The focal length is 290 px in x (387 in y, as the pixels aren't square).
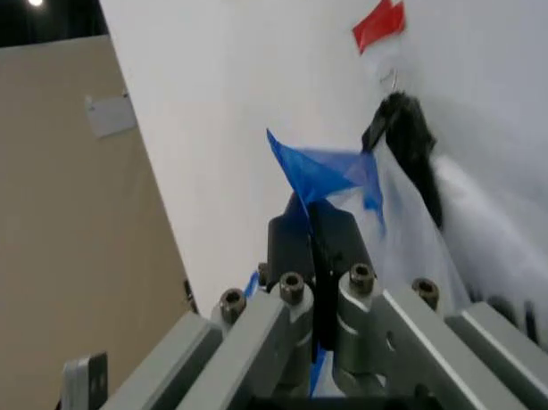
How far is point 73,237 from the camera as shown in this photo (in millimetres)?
1905

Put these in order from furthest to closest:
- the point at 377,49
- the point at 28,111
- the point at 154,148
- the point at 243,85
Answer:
the point at 28,111
the point at 154,148
the point at 243,85
the point at 377,49

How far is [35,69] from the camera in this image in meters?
1.91

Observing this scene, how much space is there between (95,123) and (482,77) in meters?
2.33

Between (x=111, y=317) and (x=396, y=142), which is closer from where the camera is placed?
(x=396, y=142)

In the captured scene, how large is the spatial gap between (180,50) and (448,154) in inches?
21.69

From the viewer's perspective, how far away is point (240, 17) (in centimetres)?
47.0

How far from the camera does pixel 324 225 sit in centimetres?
11.3

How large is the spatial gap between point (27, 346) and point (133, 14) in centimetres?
179.4

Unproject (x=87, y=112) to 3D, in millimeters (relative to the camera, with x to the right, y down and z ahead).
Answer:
(-1316, -489, 2035)

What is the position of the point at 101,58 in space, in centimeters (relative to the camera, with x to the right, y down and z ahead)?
(-127.6, -81.2, 212.3)

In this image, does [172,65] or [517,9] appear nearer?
[517,9]

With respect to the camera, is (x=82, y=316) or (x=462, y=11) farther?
(x=82, y=316)

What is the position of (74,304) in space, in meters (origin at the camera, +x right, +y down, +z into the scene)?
(-1.295, 0.484, 1.868)

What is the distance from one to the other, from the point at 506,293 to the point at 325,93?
26.4 cm

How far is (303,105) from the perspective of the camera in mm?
431

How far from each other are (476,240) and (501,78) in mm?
114

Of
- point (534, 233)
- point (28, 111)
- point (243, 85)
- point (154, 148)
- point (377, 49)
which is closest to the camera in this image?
point (534, 233)

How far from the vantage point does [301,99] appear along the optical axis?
17.03 inches

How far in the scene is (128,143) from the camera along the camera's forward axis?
2.15 metres

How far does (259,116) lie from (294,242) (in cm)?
42.0

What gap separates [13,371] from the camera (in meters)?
1.69

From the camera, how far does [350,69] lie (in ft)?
1.19
